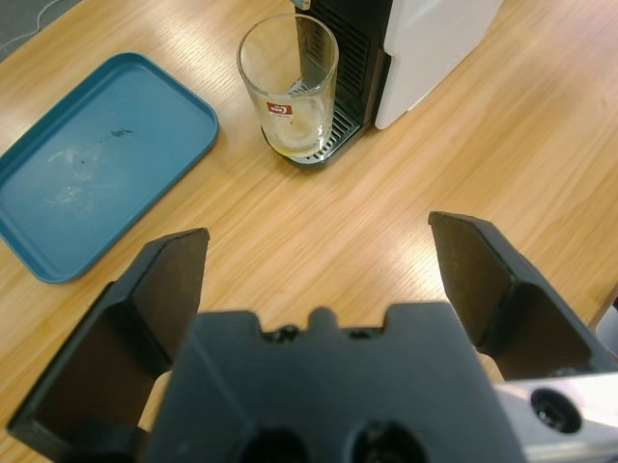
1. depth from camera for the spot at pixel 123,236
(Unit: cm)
28.7 centimeters
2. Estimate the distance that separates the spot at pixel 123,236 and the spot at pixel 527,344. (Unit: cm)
32.9 centimeters
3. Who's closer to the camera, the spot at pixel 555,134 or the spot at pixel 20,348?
the spot at pixel 20,348
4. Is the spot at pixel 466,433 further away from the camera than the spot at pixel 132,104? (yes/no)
no
